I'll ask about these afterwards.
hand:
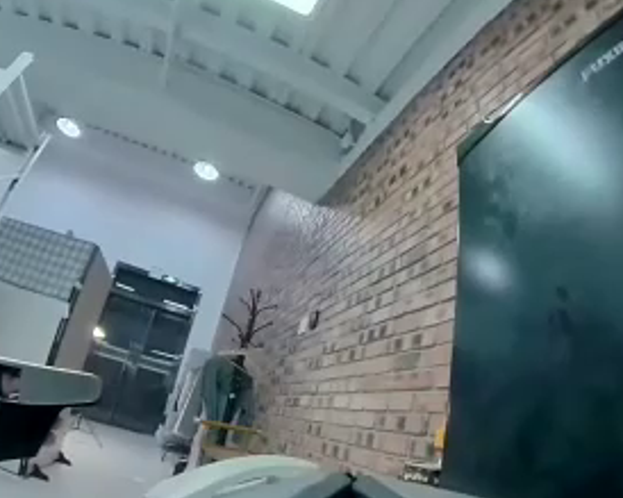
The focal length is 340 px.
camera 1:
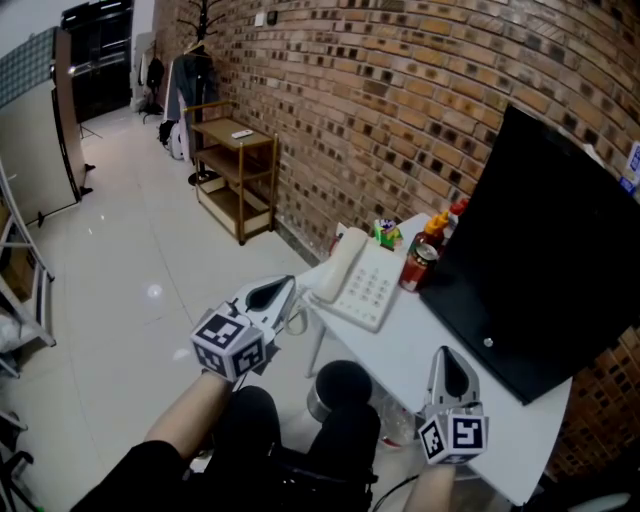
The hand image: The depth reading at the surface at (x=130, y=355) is 5.76 m.
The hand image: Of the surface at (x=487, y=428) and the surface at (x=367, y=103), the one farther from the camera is the surface at (x=367, y=103).
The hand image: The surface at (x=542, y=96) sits 0.27 m from the camera.
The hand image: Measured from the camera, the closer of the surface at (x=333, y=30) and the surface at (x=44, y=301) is the surface at (x=333, y=30).
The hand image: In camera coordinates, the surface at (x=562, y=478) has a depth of 0.13 m.
